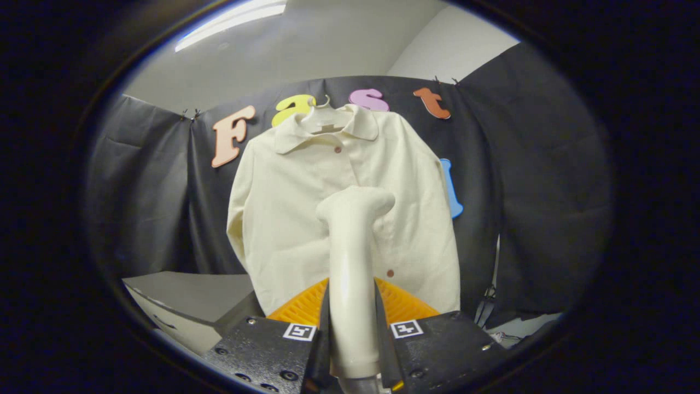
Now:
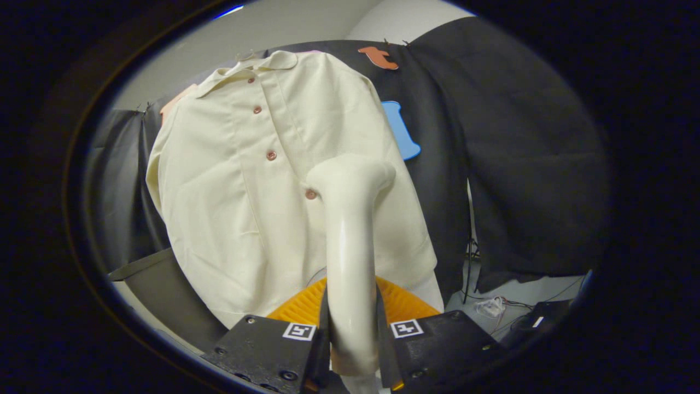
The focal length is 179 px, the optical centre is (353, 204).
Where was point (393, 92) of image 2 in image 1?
[444, 145]
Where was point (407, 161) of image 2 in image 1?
[451, 218]
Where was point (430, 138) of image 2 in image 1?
[473, 197]
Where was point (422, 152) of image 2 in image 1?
[464, 211]
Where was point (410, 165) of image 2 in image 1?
[455, 223]
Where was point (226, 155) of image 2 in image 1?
[322, 234]
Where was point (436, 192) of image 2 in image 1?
[471, 247]
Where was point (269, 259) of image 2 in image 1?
hidden
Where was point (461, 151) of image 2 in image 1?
[497, 207]
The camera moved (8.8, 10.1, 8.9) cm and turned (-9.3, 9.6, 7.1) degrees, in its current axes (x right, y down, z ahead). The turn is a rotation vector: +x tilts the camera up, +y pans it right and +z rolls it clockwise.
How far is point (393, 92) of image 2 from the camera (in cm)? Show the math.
Match in image 1: (444, 145)
Lens distortion: too large to triangulate
Depth by eye ≈ 64.9 cm
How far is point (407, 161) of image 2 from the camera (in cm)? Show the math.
Match in image 1: (451, 218)
Lens distortion: too large to triangulate
Depth by eye ≈ 66.0 cm
